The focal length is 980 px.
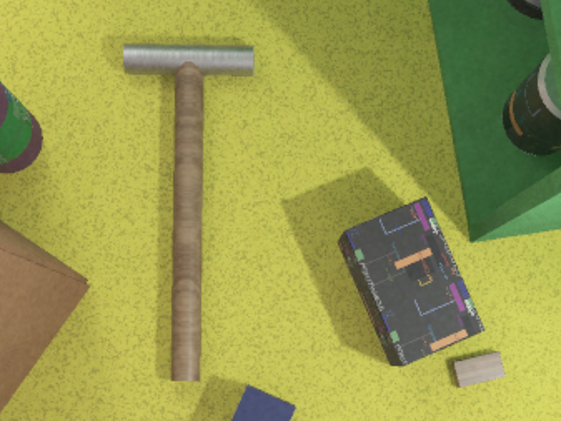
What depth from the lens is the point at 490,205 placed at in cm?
84.2

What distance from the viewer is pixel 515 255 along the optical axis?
85.1 cm

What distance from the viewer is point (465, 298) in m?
0.764

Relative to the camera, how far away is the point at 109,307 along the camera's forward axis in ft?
2.753

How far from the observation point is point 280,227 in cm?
85.2

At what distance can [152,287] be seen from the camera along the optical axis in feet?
2.763

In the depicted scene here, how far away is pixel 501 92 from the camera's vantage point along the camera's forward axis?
0.858 meters
